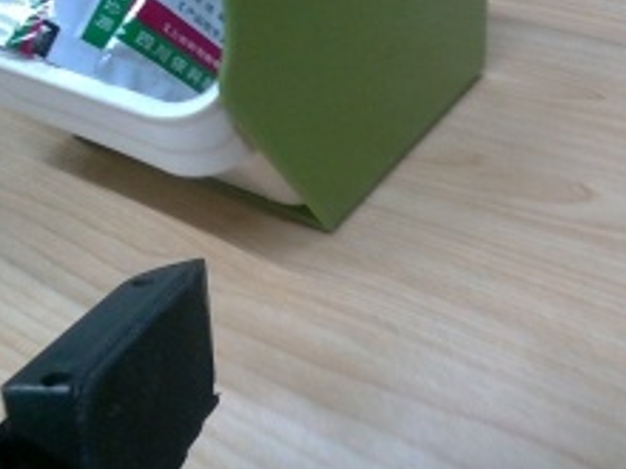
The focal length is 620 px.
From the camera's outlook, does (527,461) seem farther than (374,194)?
No

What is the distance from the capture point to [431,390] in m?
0.15

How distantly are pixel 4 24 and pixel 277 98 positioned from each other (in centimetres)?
8.6

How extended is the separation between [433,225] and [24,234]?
0.14m

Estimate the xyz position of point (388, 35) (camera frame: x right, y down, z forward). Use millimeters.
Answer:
(24, -62, 194)

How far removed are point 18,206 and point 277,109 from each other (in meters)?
0.13

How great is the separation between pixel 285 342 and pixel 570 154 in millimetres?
126

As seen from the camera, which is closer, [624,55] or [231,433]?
[231,433]

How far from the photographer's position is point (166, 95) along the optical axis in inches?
6.82

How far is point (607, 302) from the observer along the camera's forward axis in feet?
0.55

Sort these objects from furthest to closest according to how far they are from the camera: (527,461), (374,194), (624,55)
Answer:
(624,55), (374,194), (527,461)

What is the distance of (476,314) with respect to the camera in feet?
0.56

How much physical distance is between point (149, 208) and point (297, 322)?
0.08 metres

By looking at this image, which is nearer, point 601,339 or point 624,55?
point 601,339

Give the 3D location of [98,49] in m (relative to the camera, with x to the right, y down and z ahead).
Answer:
(-0.056, -0.049, 0.175)

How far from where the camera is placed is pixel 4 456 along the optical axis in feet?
0.21

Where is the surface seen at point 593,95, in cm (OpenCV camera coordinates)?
(11.5, -5.8, 24.5)

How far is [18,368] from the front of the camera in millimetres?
184

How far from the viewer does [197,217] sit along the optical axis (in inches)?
8.83

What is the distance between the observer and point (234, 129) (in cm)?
15.6

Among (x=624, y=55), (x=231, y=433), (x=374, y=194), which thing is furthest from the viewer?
(x=624, y=55)

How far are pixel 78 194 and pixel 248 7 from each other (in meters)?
0.13

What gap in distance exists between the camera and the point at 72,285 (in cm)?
20.7
